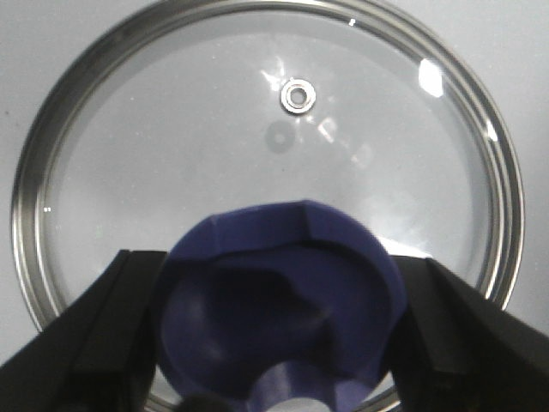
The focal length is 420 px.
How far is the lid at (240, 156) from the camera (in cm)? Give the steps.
True size ≈ 17.3 cm
Endpoints: (19, 167), (509, 144)
Size in the image = √((509 - 19)² + (167 - 144)²) = 491 px
Distance = focal length × true size / size in the image = 420 × 17.3 / 491 = 14.8 cm
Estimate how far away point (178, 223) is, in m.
0.158
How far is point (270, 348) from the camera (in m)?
0.093
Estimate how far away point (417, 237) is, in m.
0.163
